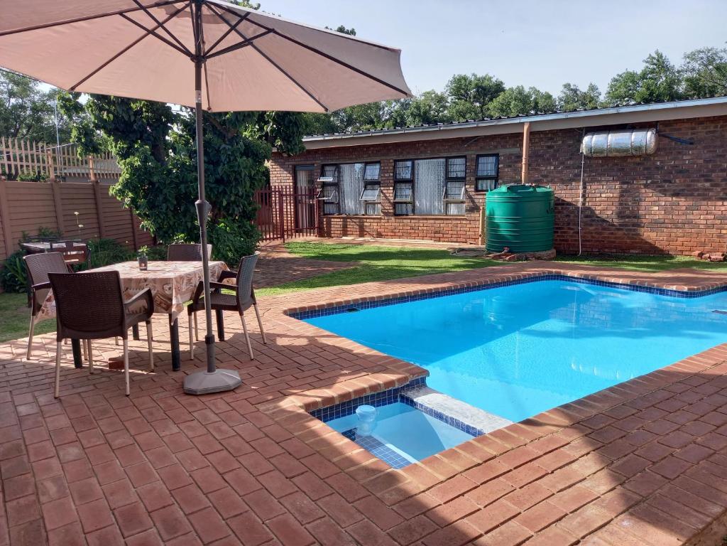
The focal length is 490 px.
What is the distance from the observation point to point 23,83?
116 ft

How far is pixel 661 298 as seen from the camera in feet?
24.0

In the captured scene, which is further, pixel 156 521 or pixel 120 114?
pixel 120 114

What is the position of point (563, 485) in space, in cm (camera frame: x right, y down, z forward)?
(97, 103, 237)

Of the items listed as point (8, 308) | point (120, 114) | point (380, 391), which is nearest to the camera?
point (380, 391)

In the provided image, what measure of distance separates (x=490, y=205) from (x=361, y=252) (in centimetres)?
325

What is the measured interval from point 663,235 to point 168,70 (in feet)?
32.6

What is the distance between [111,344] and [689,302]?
7.48m

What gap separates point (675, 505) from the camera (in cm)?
220

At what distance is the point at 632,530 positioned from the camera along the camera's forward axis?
204 cm

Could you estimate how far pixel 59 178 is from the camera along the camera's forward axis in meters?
10.2

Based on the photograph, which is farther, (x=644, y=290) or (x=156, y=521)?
(x=644, y=290)

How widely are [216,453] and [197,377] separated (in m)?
1.04

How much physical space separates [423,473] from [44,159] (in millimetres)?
9808

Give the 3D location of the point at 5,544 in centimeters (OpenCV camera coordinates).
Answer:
(-147, 111, 201)

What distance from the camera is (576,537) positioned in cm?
201

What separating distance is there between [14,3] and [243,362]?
285 centimetres

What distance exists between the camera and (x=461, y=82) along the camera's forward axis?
37625mm

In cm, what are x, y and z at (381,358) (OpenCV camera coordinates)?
(16, 75, 432)

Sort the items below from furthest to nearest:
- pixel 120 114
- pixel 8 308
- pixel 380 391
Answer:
pixel 120 114, pixel 8 308, pixel 380 391

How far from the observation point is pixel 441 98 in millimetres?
38688

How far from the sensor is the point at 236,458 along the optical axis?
8.75 feet

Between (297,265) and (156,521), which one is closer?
(156,521)
